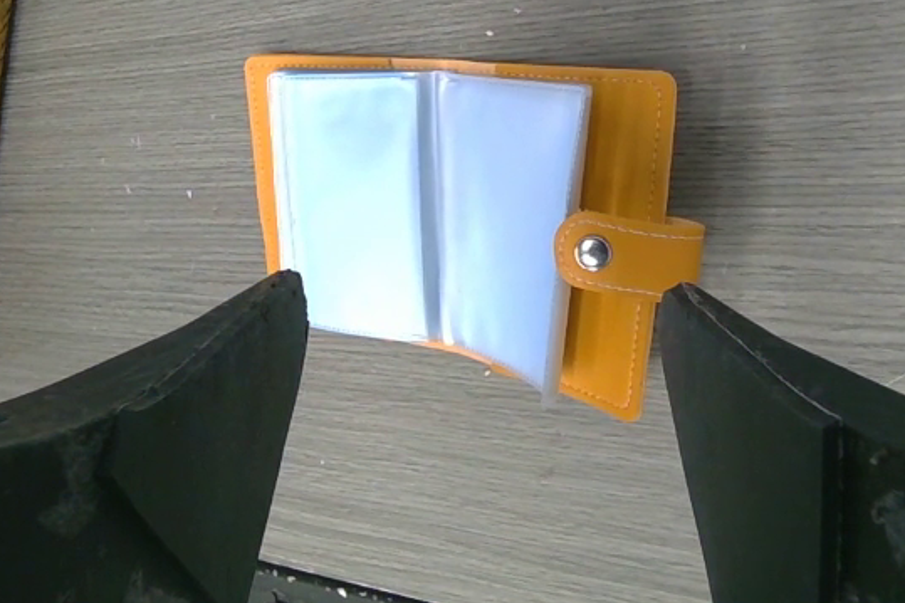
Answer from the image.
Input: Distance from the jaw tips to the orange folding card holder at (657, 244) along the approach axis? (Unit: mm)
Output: 34 mm
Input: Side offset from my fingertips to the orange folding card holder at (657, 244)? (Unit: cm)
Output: Right by 4.5 cm
